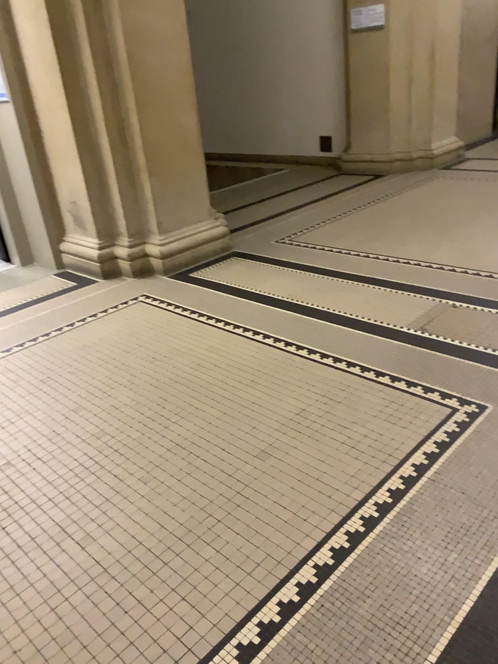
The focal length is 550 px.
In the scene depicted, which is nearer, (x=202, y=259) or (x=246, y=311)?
(x=246, y=311)

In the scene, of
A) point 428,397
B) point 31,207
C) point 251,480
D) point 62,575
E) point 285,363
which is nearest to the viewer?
point 62,575

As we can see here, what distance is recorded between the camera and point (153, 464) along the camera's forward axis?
2.11 m

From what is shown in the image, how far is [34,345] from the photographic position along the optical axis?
127 inches

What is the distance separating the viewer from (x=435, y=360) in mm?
2609

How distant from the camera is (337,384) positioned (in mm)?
2492

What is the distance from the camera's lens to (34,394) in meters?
2.69

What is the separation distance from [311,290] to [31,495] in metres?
2.13

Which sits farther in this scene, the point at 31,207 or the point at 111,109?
the point at 31,207

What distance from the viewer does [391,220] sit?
4.68 metres

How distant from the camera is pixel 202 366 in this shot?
279 cm

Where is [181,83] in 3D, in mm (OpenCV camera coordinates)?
(-473, -1725, 3936)

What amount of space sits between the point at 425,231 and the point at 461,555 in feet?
10.6

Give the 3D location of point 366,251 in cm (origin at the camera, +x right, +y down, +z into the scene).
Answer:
(88, -55, 411)

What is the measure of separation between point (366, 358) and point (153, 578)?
149 centimetres

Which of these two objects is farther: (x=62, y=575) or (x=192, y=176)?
(x=192, y=176)

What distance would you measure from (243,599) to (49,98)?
3.71 meters

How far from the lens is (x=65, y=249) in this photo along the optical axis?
431 centimetres

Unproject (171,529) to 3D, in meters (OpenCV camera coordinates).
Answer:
(-0.25, 0.66, 1.79)

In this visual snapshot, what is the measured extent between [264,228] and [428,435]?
3.10 metres

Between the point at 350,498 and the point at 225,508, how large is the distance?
42cm

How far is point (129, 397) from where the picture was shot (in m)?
2.58

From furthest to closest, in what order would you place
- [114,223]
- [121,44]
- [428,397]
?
1. [114,223]
2. [121,44]
3. [428,397]
